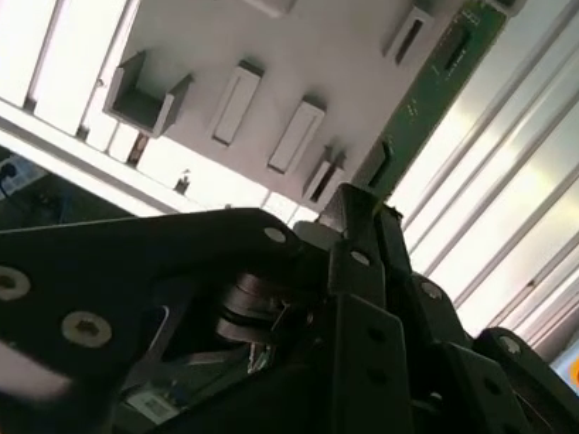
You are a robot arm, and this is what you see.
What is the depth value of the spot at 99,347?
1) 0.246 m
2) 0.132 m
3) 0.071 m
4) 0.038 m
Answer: 3
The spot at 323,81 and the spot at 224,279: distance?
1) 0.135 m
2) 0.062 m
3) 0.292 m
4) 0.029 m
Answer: 3
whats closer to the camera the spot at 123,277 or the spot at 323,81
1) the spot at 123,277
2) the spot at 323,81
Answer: 1
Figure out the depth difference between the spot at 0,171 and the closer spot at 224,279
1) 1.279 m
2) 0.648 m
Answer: 1
